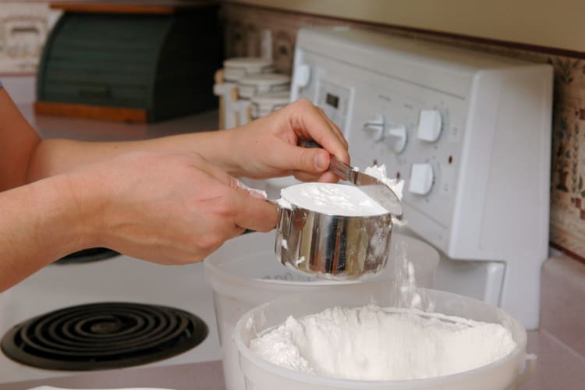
Find how much deeper the spot at (x=121, y=312) is than the spot at (x=24, y=227) in this image.
a: 31.1 centimetres
b: 21.0 centimetres
Answer: a
Depth reading at the spot at (x=459, y=241)?
a: 62.8 centimetres
b: 102.9 centimetres
c: 38.4 centimetres
Answer: b
Determine the distance from the metal measuring cup located at (x=335, y=235) to the spot at (x=24, y=227).
a: 139.2 centimetres
b: 40.8 centimetres
c: 22.1 centimetres
d: 75.4 centimetres
Answer: c
Range to the metal measuring cup located at (x=335, y=235)?
a: 83.7 centimetres
b: 175.4 centimetres
Answer: a
The spot at (x=9, y=271): more than 50 centimetres from the lens or not?
a: Yes
b: No
Answer: a
